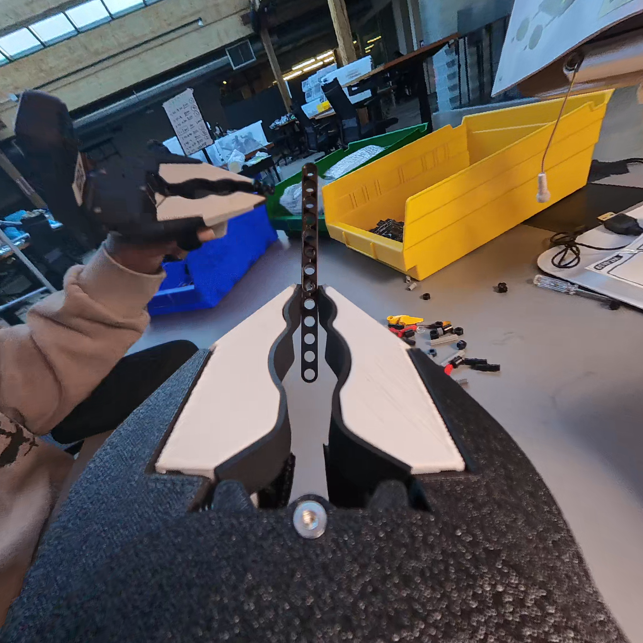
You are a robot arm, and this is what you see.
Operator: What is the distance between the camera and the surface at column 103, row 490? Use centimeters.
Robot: The depth of the surface at column 103, row 490 is 5.9 cm.
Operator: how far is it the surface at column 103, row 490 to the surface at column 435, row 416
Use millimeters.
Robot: distance from the surface at column 103, row 490 to the surface at column 435, row 416 is roughly 71 mm
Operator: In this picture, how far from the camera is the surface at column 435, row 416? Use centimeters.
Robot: In this image, the depth of the surface at column 435, row 416 is roughly 7.5 cm.
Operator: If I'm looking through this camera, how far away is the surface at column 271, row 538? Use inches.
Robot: In this image, the depth of the surface at column 271, row 538 is roughly 1.9 in.
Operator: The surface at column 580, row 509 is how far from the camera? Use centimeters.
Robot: The camera is separated from the surface at column 580, row 509 by 16.0 cm.
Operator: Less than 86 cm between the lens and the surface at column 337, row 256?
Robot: Yes
